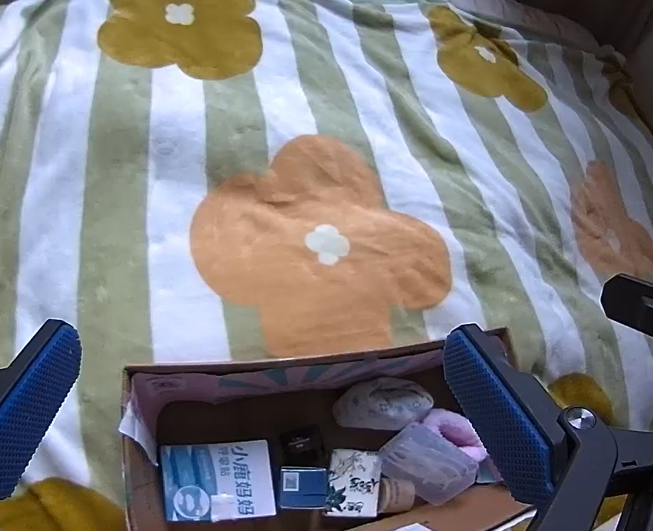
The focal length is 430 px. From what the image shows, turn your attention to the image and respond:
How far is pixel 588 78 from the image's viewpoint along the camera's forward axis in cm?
86.0

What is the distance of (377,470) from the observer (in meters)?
0.36

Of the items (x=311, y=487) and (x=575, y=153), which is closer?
(x=311, y=487)

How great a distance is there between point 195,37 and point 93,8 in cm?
18.5

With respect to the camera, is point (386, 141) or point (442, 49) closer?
point (386, 141)

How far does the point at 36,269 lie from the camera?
1.170 feet

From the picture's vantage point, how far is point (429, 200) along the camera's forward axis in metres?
0.52

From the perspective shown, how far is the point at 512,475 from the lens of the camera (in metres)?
0.08

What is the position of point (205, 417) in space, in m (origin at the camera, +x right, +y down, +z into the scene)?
(-0.100, 0.135, 0.350)

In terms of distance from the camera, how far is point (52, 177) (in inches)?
15.17

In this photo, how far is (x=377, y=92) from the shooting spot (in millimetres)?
601

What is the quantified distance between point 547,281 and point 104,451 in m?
0.55

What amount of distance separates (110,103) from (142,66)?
8.9 cm

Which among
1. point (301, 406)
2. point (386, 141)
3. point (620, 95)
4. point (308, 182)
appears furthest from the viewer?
point (620, 95)

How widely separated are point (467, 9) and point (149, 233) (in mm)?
834

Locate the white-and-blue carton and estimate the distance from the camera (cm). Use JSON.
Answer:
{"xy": [218, 480], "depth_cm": 30.5}

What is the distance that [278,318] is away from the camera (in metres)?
0.41

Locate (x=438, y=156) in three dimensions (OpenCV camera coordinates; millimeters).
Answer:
(159, -148, 578)
